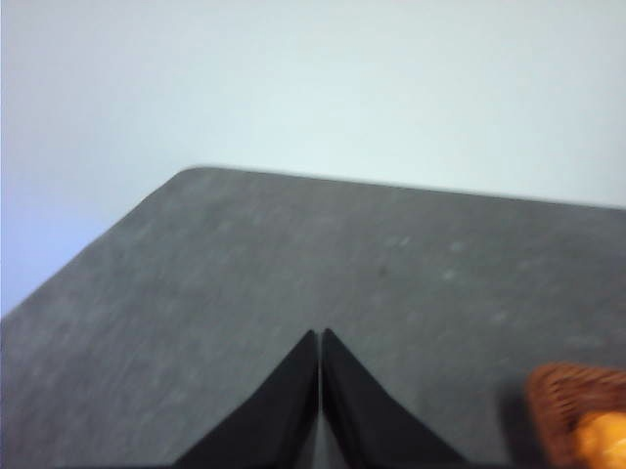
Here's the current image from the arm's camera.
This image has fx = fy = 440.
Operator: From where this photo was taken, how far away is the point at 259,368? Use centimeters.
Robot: 37.7 cm
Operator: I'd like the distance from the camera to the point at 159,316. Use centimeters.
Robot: 42.7 cm
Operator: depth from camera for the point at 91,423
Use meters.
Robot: 0.320 m
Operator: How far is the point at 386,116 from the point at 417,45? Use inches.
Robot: 4.4 in
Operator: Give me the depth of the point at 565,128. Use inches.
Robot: 27.3 in
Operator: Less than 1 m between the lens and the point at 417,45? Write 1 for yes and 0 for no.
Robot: 1
